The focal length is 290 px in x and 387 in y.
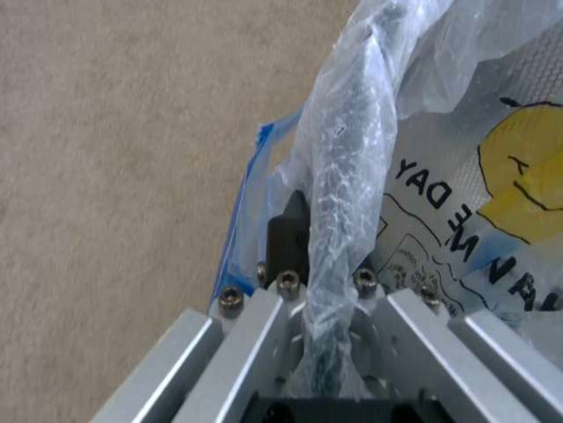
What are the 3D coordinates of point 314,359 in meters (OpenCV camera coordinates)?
(0.010, 0.035, 0.094)

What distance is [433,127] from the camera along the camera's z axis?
0.654 feet

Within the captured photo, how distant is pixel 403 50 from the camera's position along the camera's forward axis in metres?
0.106

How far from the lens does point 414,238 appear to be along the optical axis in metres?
0.252

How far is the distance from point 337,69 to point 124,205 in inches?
15.54

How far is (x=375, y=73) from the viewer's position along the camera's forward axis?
9.5 centimetres

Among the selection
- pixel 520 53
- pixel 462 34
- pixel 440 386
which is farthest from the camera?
pixel 520 53

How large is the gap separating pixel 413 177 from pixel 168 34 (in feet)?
1.587

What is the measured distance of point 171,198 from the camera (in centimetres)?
42.6

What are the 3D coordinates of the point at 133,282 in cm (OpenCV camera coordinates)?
(-20.3, 7.0, 38.8)

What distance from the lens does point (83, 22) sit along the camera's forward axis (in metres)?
0.506

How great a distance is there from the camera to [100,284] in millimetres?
383

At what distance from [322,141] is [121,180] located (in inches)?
16.03

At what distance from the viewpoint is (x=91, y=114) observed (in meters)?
0.443

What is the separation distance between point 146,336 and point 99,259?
0.104 meters

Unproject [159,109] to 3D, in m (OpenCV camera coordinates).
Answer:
(-0.200, -0.127, 0.463)

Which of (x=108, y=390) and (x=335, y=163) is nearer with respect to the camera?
(x=335, y=163)

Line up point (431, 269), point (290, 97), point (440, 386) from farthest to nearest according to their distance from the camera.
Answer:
1. point (290, 97)
2. point (431, 269)
3. point (440, 386)

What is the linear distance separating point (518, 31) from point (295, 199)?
0.123 metres

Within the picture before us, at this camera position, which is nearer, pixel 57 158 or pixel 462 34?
pixel 462 34

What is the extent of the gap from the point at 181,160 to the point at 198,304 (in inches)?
6.65

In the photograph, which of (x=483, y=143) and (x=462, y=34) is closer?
(x=462, y=34)

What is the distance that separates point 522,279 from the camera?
0.198 metres
